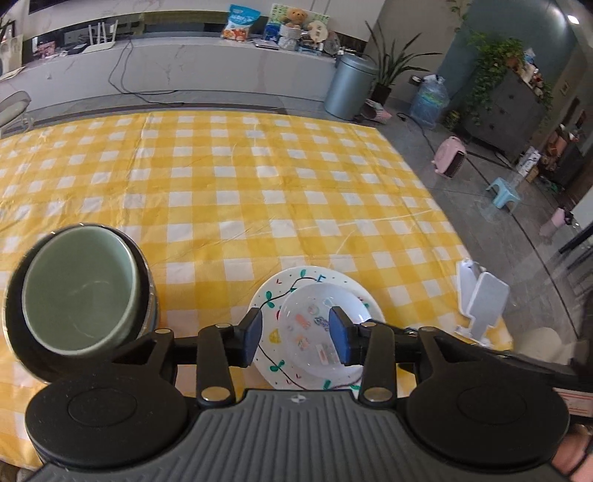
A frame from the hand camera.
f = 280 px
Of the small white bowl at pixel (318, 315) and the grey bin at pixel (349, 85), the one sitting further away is the grey bin.
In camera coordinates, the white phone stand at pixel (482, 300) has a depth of 0.31 meters.
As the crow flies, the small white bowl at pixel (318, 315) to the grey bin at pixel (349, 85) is 1.57 meters.
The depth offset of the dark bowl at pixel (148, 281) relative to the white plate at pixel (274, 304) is -0.10 meters.
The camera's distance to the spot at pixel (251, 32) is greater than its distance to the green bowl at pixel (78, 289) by 1.21 meters.
